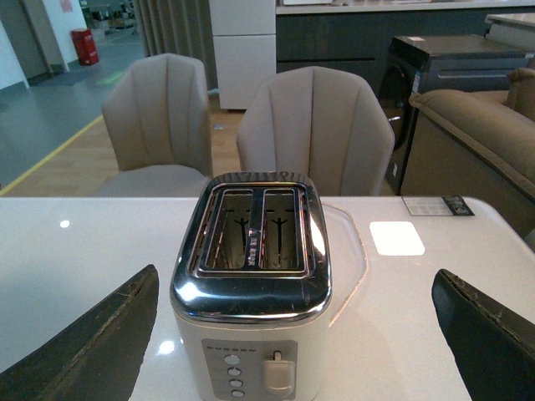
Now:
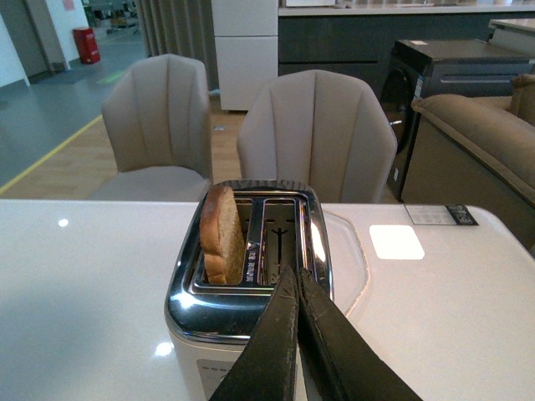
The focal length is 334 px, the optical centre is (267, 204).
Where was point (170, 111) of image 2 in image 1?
[169, 110]
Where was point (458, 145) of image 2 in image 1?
[456, 140]
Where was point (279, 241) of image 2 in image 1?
[279, 230]
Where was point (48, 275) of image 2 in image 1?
[54, 269]
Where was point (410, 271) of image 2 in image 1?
[408, 260]
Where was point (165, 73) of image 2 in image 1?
[164, 73]
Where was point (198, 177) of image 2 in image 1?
[199, 175]
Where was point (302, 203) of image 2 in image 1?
[300, 193]
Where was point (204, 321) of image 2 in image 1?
[208, 302]
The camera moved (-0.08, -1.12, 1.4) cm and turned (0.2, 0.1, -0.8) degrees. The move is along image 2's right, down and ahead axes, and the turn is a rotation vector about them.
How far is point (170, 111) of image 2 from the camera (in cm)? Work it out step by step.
Match in image 1: (169, 110)
Lens distortion: small
Corrected for the turn = (169, 110) rotated by (-0.2, -0.1, 0.8) degrees = (170, 110)
Parallax in y = 110 − 111 = -1 px, too small to triangulate
Estimated depth ≈ 139.1 cm
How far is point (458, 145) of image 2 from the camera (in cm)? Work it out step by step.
Match in image 1: (456, 140)
Lens distortion: small
Corrected for the turn = (456, 140) rotated by (-0.2, -0.1, 0.8) degrees = (456, 144)
Parallax in x = 456 − 458 = -2 px, too small to triangulate
Estimated depth ≈ 139.8 cm
